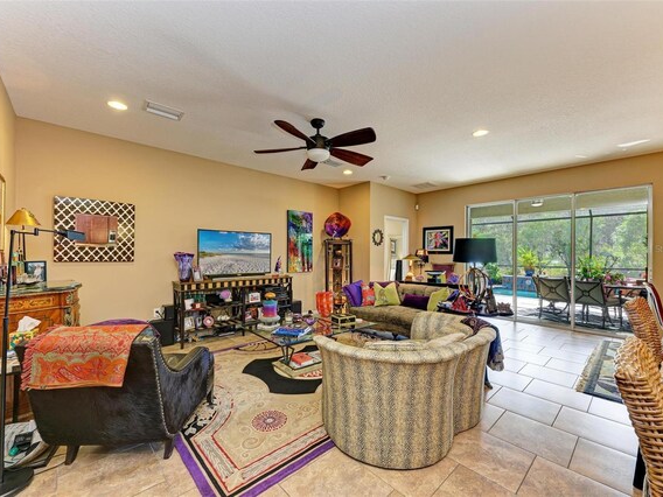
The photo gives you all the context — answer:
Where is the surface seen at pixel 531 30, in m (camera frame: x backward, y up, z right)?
(-2.08, 1.50, 1.37)

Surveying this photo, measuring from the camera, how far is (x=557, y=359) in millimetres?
3918

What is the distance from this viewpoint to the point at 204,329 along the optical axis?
463 cm

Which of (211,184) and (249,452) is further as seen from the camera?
(211,184)

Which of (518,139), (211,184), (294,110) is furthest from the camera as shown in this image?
(211,184)

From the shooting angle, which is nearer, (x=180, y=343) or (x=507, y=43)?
(x=507, y=43)

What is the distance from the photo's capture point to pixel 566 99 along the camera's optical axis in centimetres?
302

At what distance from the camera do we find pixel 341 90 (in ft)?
9.23

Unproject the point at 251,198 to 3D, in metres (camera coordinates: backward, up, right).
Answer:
(-5.46, 0.92, -1.50)

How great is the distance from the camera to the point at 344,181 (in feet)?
20.8

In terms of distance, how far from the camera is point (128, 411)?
5.85 feet

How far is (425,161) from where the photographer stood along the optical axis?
5013 mm

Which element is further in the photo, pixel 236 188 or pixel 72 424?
pixel 236 188

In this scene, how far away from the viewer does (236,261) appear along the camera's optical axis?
202 inches

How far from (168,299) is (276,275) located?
70.0 inches

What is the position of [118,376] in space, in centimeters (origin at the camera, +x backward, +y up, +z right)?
(-163, -72, -120)

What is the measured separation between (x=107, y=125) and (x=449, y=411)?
15.3 feet

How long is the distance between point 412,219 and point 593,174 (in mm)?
3417

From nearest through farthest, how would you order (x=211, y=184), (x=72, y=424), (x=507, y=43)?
(x=72, y=424)
(x=507, y=43)
(x=211, y=184)

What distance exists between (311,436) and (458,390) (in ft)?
3.81

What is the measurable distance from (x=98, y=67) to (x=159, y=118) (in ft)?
3.19

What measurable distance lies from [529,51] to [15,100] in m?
4.82

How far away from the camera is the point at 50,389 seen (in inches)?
64.7
